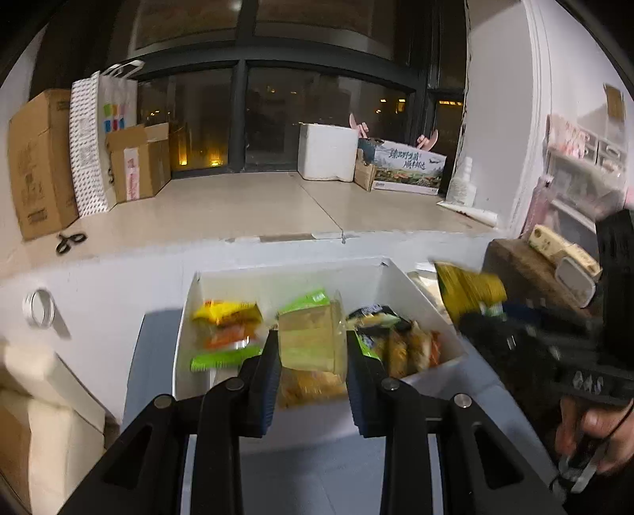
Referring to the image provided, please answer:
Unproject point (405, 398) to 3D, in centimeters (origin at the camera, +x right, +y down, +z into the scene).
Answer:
(3.2, 4.3, 7.2)

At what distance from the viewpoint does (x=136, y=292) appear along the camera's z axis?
35.2 cm

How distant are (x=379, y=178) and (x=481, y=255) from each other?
38.4 cm

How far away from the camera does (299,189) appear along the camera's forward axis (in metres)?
0.624

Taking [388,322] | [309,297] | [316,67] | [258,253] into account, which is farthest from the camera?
[316,67]

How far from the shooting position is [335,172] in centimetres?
71.7

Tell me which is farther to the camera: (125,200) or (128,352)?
(125,200)

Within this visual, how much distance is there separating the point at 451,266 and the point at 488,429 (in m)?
0.115

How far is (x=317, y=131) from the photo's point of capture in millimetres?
629

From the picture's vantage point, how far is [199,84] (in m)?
0.579

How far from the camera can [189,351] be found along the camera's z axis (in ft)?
0.712

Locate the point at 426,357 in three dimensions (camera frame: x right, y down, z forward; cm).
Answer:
(12.5, 9.1, 23.5)

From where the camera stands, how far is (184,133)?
666 mm

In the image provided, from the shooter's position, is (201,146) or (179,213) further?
(201,146)

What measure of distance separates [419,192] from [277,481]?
867 millimetres

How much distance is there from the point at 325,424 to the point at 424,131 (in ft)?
3.540

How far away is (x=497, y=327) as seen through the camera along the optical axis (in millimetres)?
110

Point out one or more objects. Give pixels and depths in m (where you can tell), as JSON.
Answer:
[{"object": "white patterned paper bag", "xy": [95, 139]}, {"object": "bright green packet", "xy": [303, 301]}, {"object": "beige tiled ledge", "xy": [246, 210], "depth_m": 0.470}, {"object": "white foam block", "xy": [327, 153], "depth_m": 0.673}, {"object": "small translucent yellow jelly cup", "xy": [311, 341], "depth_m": 0.116}]
